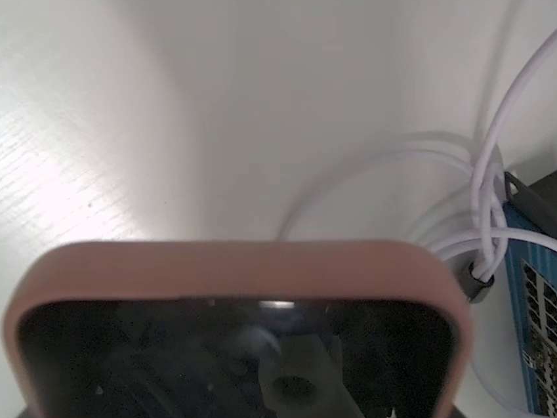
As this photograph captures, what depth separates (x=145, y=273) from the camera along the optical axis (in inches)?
2.57

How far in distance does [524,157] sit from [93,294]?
0.719 ft

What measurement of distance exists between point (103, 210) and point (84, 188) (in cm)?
1.2

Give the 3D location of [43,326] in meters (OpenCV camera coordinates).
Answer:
(-0.037, 0.017, 0.067)

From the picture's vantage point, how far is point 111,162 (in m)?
0.156

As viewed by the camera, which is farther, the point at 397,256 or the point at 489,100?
the point at 489,100

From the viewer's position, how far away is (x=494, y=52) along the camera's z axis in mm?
183

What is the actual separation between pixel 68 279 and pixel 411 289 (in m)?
0.050

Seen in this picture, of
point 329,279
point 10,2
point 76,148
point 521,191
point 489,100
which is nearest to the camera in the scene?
point 329,279

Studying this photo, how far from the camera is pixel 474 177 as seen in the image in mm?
205

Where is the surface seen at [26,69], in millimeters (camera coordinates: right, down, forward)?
(-80, -41, 128)

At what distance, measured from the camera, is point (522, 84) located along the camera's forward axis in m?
0.187

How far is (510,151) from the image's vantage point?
219 millimetres

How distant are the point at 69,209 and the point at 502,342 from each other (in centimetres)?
28.8

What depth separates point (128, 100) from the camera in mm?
145

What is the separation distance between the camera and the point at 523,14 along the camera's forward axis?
17.7 cm

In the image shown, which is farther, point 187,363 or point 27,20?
point 27,20

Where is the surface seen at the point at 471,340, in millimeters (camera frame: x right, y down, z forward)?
(29, 18, 73)

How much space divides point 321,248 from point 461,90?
148 mm

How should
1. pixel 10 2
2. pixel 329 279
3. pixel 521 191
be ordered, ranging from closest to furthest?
pixel 329 279 < pixel 10 2 < pixel 521 191

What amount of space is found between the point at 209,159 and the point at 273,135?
0.026 meters

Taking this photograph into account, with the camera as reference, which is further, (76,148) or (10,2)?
(76,148)

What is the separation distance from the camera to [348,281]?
66 millimetres
